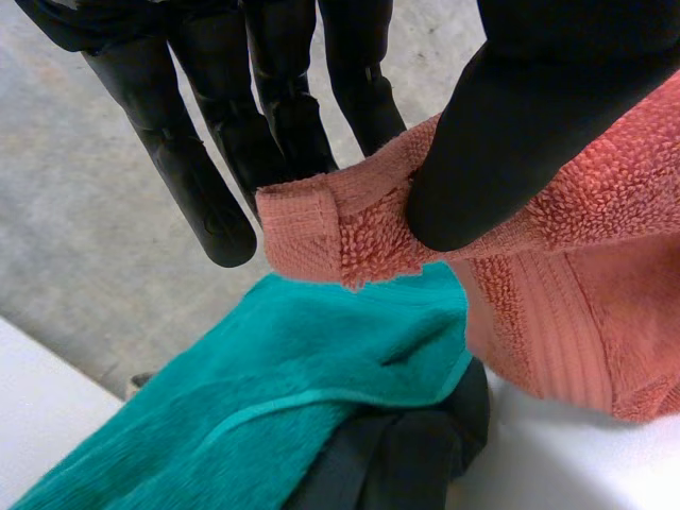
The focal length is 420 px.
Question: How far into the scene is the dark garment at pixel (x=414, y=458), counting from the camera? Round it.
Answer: ~8 inches

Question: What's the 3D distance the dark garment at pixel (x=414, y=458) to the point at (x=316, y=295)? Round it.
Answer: ~6 inches

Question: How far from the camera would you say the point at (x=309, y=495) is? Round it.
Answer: ~7 inches

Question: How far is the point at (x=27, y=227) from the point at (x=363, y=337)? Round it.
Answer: ~19 inches

